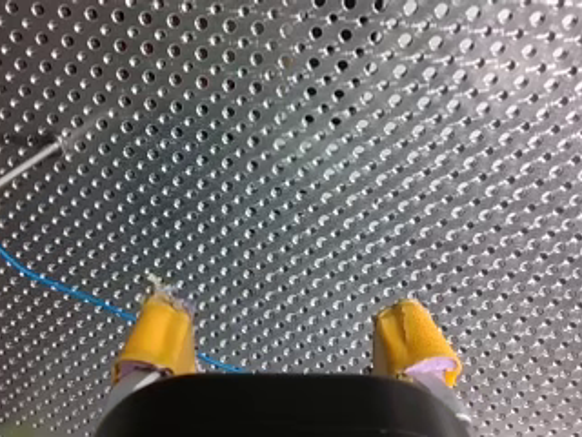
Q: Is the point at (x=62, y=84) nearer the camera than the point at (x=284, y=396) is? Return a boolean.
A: false
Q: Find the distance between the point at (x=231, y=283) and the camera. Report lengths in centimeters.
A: 46.6 centimetres
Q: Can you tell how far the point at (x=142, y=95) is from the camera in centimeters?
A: 40.7 centimetres
